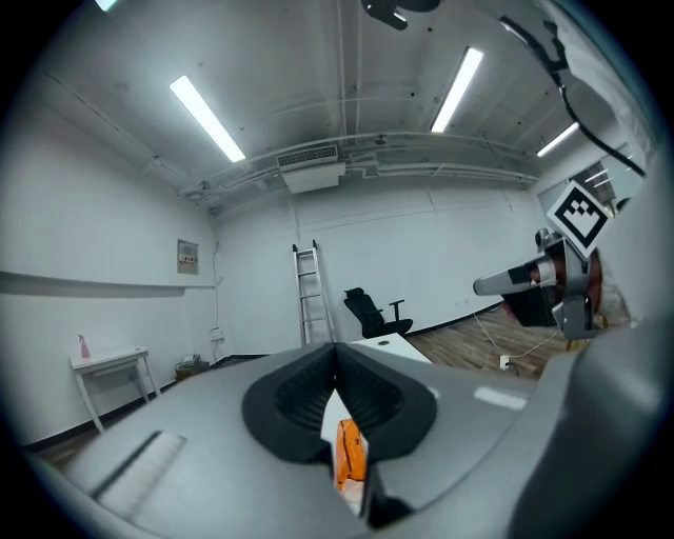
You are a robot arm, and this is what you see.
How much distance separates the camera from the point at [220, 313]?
237 cm.
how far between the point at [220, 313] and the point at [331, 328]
195 cm.
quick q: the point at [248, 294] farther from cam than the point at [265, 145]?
Yes.
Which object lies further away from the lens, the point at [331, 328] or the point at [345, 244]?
The point at [345, 244].
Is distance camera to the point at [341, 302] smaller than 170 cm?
No.
